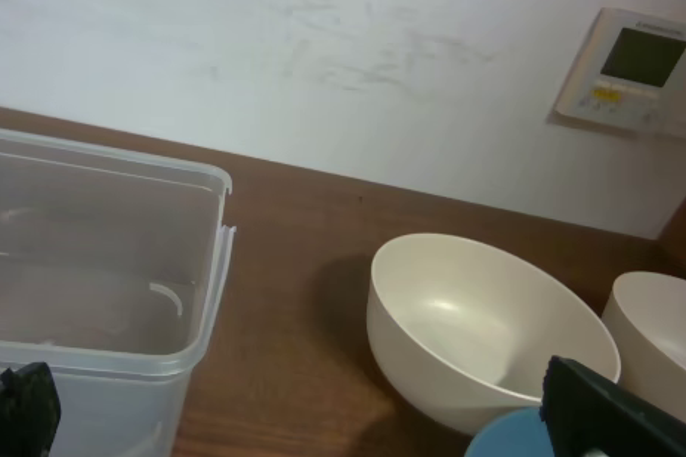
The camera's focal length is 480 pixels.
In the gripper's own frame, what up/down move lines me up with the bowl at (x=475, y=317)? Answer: Down: 17.7 centimeters
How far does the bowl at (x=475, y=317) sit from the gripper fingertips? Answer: About 35.1 centimeters
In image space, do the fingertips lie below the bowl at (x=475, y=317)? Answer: Yes
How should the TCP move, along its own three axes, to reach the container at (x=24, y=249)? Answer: Left: 20.0 centimeters; down: 10.3 centimeters; forward: 24.2 centimeters
